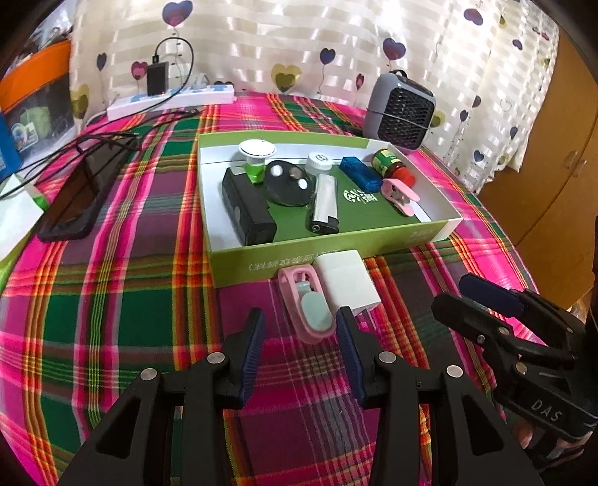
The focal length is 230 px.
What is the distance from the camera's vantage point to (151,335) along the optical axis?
0.11 metres

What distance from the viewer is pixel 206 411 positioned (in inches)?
2.01

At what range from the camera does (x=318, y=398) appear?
0.11 metres

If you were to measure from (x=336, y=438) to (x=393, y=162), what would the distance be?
0.889 ft

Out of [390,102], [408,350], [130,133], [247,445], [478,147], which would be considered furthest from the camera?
[478,147]

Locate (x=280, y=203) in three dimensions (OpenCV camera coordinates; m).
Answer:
(-0.015, -0.042, 0.191)

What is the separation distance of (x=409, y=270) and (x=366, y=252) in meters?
0.05

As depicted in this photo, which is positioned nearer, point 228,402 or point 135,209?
point 228,402

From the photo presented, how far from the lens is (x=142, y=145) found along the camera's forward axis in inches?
8.67

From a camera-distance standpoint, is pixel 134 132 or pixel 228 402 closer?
pixel 228 402

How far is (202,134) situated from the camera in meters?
0.18

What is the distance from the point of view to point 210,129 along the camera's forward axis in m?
0.26

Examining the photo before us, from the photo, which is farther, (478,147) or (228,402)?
(478,147)

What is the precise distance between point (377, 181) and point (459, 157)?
0.84 meters

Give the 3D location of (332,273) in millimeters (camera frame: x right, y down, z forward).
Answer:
(21, 12, 138)

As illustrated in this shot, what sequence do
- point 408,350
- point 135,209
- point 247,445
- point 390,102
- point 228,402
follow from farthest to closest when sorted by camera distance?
point 390,102, point 135,209, point 408,350, point 247,445, point 228,402

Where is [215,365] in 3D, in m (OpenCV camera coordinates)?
(-0.030, 0.040, 0.072)

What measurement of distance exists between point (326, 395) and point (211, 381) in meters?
0.07

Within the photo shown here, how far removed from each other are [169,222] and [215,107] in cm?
29.3

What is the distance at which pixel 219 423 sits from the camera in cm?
5.1

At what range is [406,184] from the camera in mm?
241

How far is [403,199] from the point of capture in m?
0.22

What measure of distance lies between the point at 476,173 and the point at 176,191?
3.351 ft
